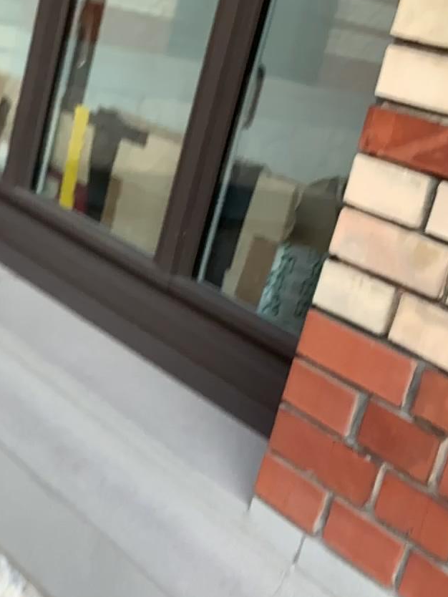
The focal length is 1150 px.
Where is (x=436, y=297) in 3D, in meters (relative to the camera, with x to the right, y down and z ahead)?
(0.25, 0.00, 1.38)

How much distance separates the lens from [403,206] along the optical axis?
1.41 meters

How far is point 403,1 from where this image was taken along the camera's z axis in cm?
141

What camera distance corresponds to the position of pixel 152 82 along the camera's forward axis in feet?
9.60

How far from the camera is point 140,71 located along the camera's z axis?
2.93m

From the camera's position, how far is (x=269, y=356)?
1.96 metres

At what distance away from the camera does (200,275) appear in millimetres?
2119

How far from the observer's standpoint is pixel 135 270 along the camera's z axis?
2169mm

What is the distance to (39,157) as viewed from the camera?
8.32 feet

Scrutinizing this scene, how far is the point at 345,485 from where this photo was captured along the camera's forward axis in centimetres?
148

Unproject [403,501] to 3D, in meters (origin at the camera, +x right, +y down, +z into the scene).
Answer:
(0.22, 0.24, 1.41)
